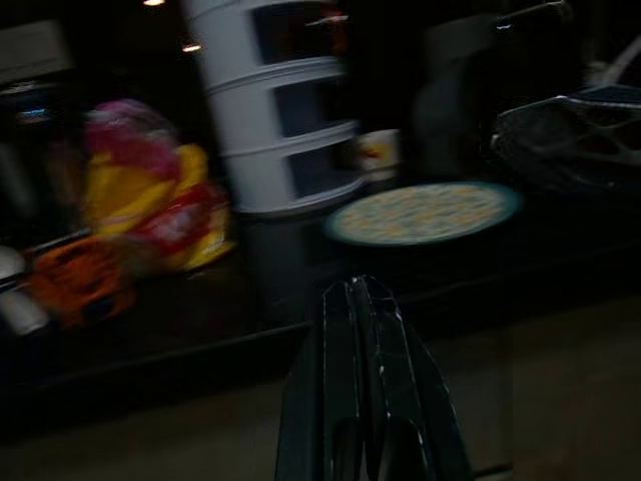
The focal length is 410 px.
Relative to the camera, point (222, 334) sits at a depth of thirty-four centimetres.
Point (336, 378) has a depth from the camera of seven centimetres.
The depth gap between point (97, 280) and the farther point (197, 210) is eleven centimetres.
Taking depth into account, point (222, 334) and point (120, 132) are twenty-eight centimetres apart.
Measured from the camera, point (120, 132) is forty-six centimetres away.
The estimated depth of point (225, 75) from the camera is fifty-nine centimetres.
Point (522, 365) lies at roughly thirty-nine centimetres from the camera.
